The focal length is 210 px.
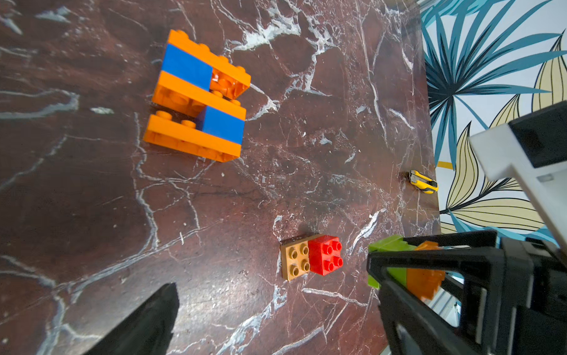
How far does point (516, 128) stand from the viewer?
0.439 ft

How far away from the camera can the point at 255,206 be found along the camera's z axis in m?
0.206

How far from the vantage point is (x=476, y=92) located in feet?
1.761

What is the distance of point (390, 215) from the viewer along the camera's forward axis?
0.389 m

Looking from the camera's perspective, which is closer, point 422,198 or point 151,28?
point 151,28

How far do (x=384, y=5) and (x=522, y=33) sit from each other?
1.053 ft

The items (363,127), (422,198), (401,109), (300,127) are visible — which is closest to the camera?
(300,127)

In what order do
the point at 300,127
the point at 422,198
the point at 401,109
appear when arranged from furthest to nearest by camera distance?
the point at 422,198
the point at 401,109
the point at 300,127

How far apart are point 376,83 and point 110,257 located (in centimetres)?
44.2

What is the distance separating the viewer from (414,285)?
15.8 cm

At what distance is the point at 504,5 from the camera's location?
0.492 metres

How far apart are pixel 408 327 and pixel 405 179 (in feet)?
1.394

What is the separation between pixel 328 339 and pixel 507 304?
207 millimetres

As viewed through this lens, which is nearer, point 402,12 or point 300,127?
point 300,127

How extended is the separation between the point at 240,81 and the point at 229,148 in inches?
2.18

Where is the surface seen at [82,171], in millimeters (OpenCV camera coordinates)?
(-126, -4, 127)

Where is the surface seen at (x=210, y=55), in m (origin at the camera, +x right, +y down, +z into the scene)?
(-0.055, -0.085, 0.153)

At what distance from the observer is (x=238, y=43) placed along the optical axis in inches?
8.09

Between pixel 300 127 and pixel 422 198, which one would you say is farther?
pixel 422 198

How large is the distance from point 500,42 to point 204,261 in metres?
0.755

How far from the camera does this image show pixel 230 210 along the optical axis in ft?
0.621

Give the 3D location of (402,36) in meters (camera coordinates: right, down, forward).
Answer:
(0.280, -0.312, 0.493)

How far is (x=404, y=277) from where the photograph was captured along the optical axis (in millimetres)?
162
